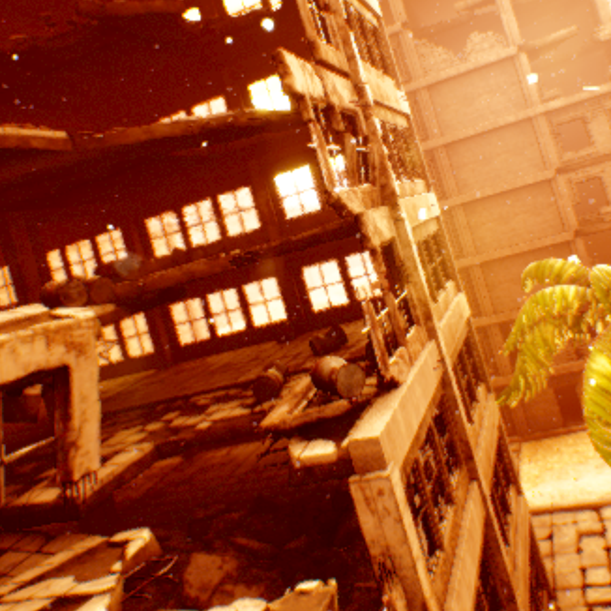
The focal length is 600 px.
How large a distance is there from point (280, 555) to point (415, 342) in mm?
4358

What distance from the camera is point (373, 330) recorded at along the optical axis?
31.9ft

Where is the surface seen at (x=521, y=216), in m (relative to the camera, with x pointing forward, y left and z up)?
(28.61, -10.76, 4.51)

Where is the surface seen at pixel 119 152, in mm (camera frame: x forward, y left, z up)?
(12865, 3981, 3370)

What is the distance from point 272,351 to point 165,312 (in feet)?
17.1

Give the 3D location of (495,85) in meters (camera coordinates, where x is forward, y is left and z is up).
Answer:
(27.60, -9.42, 10.92)

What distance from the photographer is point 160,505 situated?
17.7 meters

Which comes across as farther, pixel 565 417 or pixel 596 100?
pixel 565 417

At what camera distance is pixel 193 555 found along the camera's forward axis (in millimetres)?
11613

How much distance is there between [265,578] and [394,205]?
23.5 ft

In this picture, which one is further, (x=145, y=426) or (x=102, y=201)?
(x=102, y=201)

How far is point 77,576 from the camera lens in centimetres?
878

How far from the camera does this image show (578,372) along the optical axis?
29369 mm

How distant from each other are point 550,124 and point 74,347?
26.5 metres

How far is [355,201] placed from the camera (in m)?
10.1

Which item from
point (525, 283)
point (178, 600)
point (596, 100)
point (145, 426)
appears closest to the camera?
point (178, 600)

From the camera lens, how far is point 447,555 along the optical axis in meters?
10.3

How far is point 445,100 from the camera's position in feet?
94.0

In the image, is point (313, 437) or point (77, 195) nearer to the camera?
point (313, 437)

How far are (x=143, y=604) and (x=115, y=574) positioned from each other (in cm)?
427

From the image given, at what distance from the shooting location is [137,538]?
946 cm

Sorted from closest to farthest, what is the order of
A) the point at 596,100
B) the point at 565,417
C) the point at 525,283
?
the point at 525,283, the point at 596,100, the point at 565,417

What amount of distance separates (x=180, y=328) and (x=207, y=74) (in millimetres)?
65052
